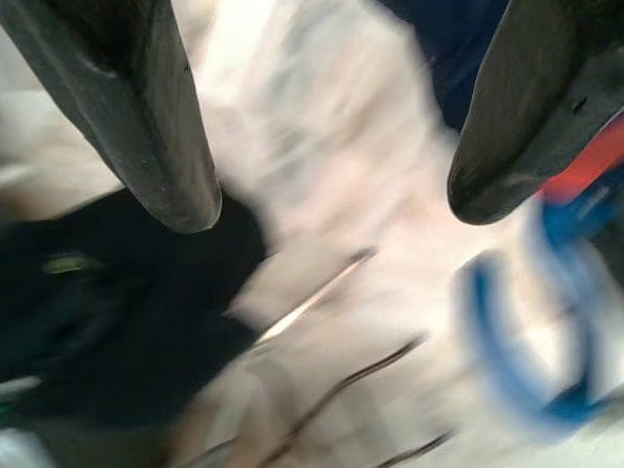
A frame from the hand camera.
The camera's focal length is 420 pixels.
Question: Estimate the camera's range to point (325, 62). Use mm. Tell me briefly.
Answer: The distance from the camera to point (325, 62) is 890 mm.

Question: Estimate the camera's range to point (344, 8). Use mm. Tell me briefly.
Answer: The distance from the camera to point (344, 8) is 841 mm.

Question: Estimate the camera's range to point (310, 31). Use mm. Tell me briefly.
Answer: The distance from the camera to point (310, 31) is 872 mm.

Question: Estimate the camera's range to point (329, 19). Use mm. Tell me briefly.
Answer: The distance from the camera to point (329, 19) is 855 mm.

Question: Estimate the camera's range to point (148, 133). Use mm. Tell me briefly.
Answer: The distance from the camera to point (148, 133) is 62 mm.

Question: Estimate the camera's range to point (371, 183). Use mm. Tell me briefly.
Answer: The distance from the camera to point (371, 183) is 976 mm.

